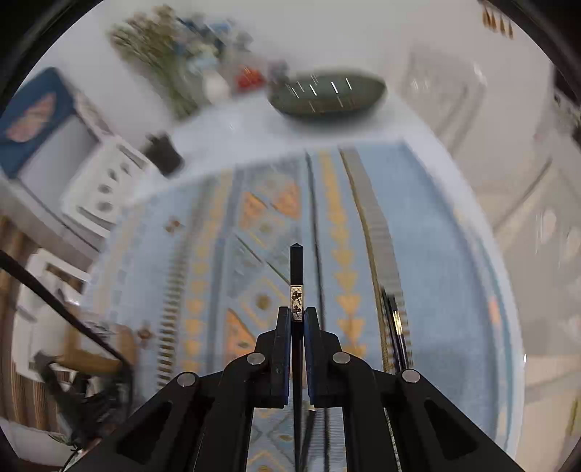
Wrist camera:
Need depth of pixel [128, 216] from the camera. 445 millimetres
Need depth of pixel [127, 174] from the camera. 576 millimetres
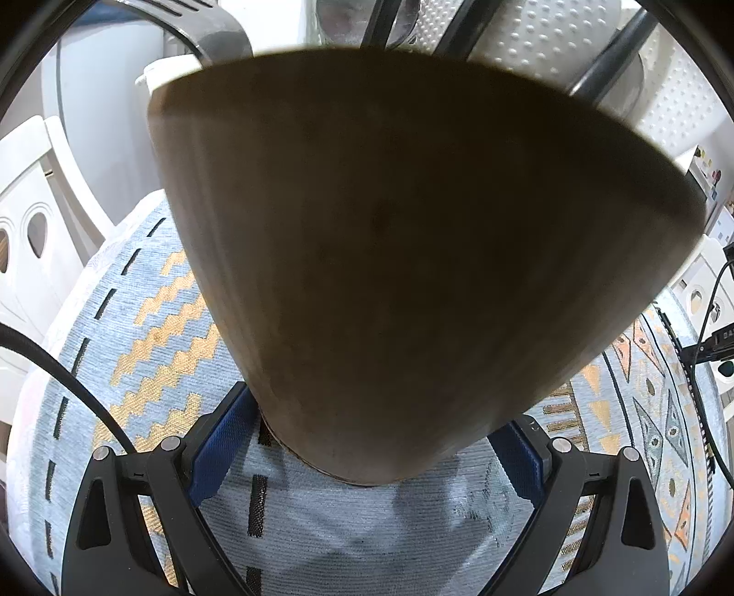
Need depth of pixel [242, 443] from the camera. 98 millimetres
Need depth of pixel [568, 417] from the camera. 120 millimetres
